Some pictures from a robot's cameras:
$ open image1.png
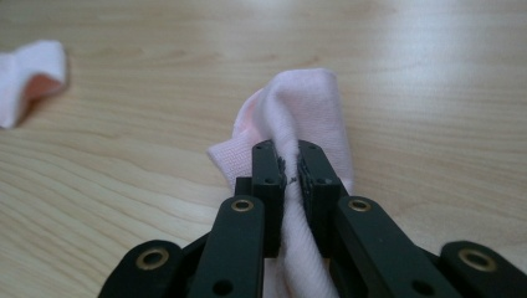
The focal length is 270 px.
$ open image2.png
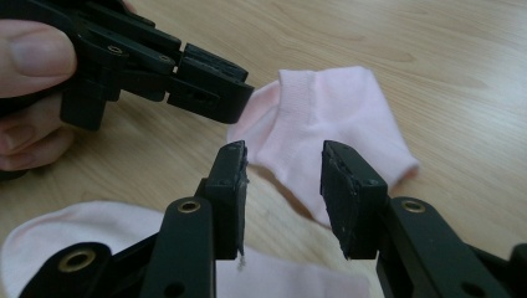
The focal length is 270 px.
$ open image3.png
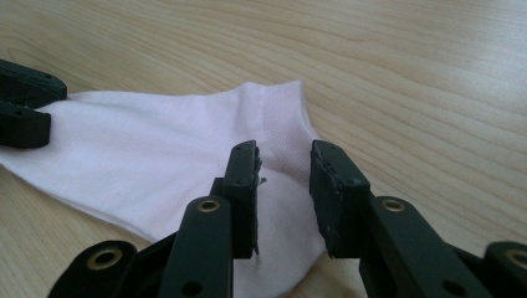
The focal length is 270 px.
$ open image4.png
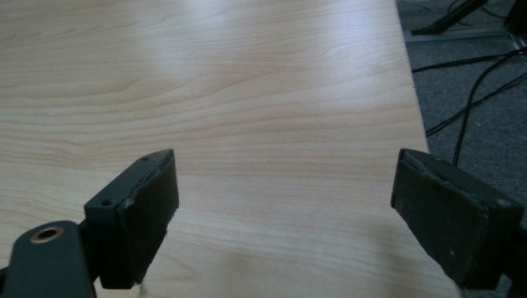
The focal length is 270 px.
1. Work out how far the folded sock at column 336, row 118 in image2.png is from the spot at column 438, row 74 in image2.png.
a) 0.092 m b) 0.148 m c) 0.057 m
a
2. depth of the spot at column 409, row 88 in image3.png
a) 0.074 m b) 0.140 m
b
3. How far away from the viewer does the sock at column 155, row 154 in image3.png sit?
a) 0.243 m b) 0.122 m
b
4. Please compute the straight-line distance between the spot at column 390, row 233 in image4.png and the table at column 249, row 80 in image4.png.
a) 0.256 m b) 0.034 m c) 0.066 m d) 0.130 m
d
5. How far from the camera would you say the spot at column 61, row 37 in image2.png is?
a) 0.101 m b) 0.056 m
a
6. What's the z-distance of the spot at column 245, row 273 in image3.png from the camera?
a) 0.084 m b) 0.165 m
a
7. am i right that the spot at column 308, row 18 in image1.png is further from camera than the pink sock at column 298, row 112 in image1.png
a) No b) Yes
b
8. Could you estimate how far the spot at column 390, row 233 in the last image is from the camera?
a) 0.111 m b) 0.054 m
a
